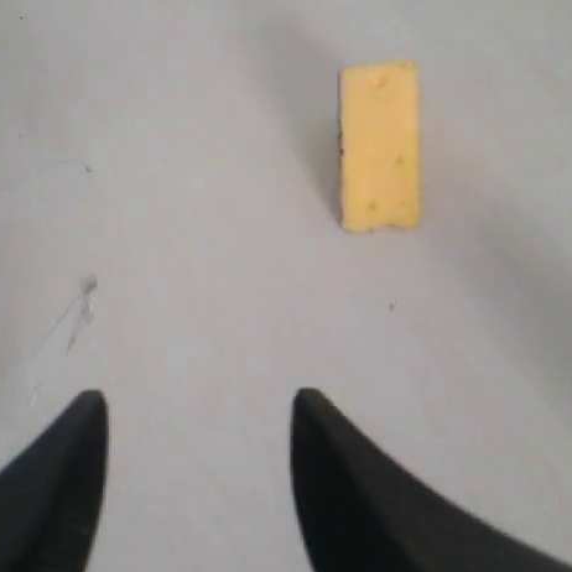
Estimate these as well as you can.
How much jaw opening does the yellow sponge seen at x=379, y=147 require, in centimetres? 3.3 centimetres
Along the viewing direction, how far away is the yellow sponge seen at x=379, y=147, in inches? 10.4 inches
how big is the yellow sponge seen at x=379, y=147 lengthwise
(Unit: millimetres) 72 millimetres
